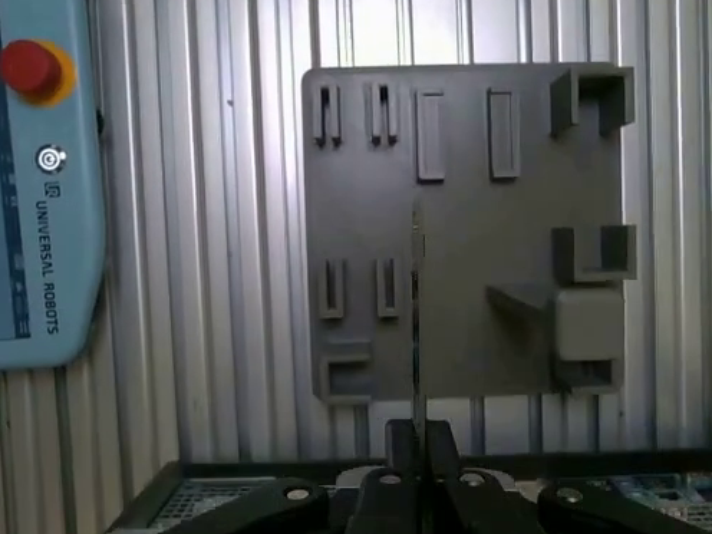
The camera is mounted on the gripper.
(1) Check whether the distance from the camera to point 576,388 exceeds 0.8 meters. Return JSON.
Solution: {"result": false}
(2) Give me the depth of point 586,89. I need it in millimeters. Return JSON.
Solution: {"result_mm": 350}
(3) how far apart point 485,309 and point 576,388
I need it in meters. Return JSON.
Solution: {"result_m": 0.073}
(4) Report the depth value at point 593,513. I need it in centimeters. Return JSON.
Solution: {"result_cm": 9.4}
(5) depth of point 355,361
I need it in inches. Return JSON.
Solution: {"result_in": 13.3}
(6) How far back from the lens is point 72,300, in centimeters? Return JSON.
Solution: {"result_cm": 34.1}
